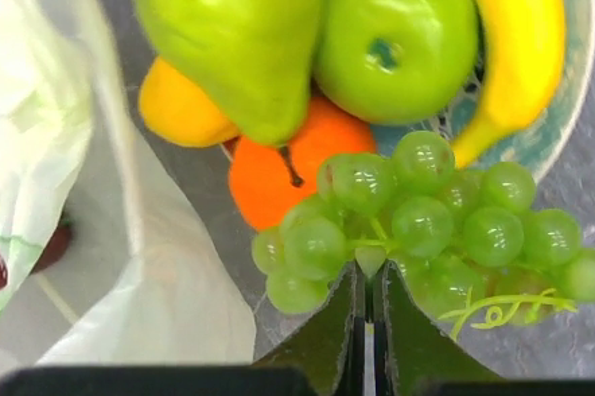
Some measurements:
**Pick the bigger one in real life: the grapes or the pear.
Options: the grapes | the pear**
the pear

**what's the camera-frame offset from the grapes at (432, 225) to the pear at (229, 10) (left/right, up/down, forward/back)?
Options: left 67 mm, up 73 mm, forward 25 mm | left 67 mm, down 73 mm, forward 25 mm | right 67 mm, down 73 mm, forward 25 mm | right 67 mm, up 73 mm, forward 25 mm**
left 67 mm, up 73 mm, forward 25 mm

